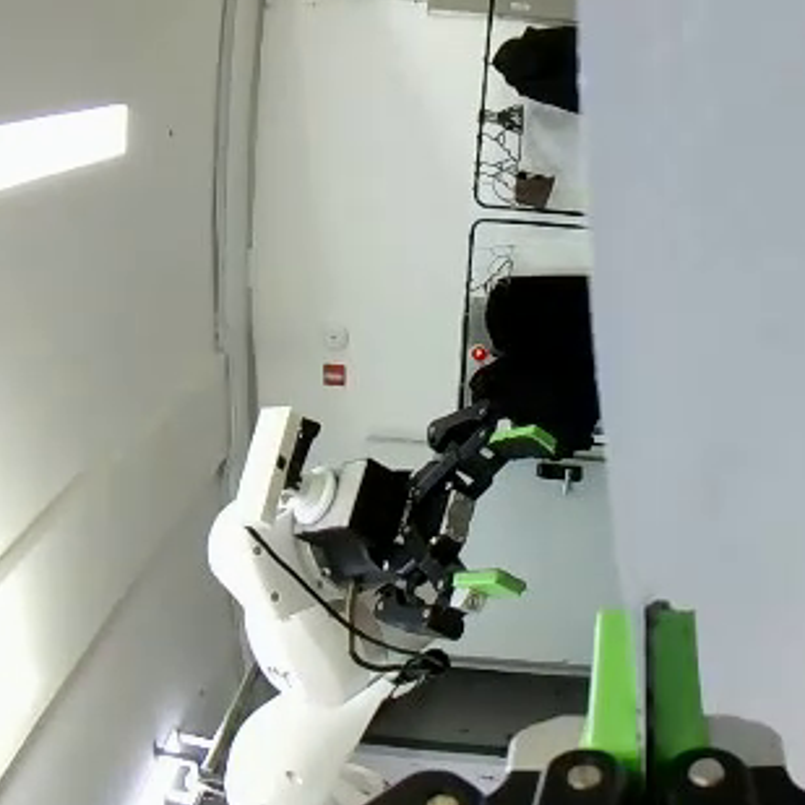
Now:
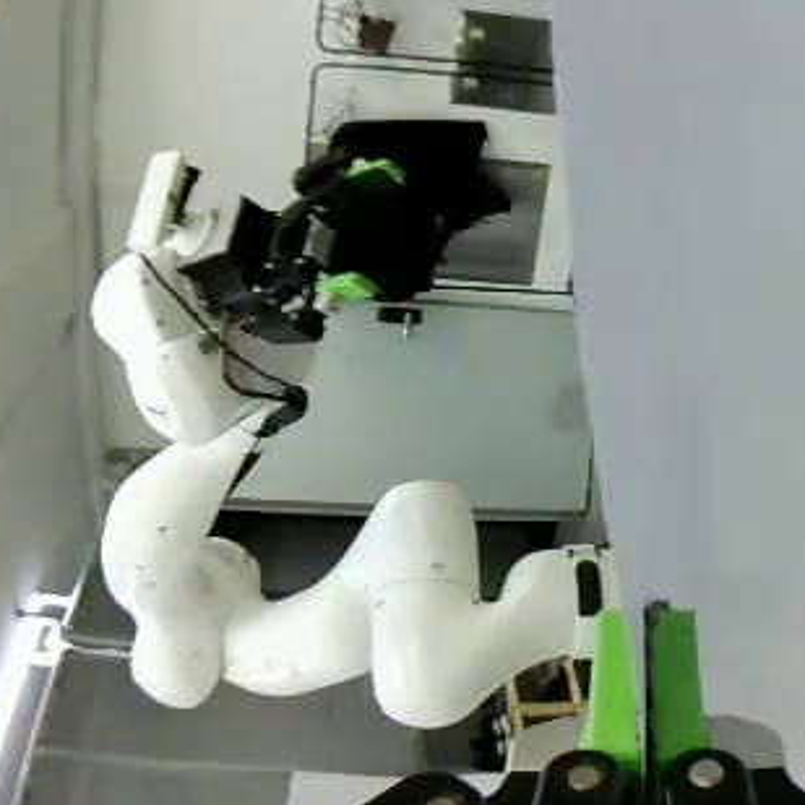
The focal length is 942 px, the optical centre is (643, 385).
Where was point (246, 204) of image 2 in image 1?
[371, 467]
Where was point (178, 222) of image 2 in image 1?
[293, 487]
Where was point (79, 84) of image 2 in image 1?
[232, 232]
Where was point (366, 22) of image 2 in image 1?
[522, 177]
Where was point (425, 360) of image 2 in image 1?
[588, 521]
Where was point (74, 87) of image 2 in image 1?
[227, 234]
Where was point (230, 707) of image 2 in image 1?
out of view
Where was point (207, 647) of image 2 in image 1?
out of view
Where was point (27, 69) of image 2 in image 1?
[177, 215]
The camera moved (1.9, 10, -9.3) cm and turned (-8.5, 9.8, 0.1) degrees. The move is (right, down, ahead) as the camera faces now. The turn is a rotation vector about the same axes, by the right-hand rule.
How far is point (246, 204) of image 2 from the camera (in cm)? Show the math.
Same point in image 1: (371, 467)
Lens distortion: too large to triangulate
Depth by eye ≈ 64.1 cm
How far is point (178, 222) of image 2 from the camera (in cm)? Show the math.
Same point in image 1: (293, 487)
Lens distortion: too large to triangulate
Depth by eye ≈ 62.5 cm
